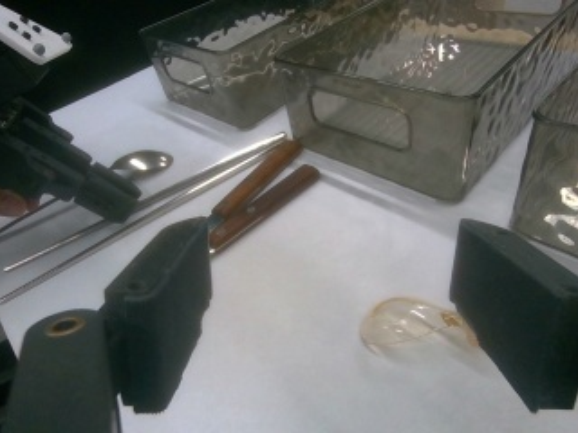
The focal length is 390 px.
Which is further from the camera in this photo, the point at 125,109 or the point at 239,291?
the point at 125,109

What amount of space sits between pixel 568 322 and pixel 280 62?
25.8 cm

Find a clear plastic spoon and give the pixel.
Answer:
(414, 329)

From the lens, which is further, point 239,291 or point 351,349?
point 239,291

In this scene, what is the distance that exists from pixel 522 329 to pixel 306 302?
15.1 centimetres

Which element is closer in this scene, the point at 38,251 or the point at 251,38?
the point at 38,251

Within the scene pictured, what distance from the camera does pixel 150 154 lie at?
0.354 m

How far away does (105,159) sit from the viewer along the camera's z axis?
380 millimetres

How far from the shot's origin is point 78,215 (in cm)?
32.2

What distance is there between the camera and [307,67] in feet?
0.876

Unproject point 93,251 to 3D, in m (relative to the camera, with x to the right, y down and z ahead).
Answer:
(-0.142, 0.026, 0.287)

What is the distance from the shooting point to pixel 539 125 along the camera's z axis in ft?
0.590

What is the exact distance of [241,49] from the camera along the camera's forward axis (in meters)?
0.330

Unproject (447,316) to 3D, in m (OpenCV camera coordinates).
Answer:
(0.079, 0.050, 0.195)

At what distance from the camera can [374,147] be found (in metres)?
0.268

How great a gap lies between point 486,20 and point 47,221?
464 millimetres

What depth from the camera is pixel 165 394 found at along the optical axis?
7.0cm

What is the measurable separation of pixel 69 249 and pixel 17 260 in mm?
41
